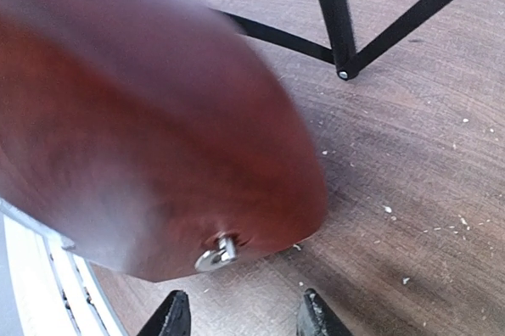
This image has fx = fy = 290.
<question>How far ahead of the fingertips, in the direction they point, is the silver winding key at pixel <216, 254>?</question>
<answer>Roughly 1.9 cm.</answer>
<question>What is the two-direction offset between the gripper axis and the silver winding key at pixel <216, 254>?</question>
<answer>Left by 1.0 cm, up by 0.6 cm.</answer>
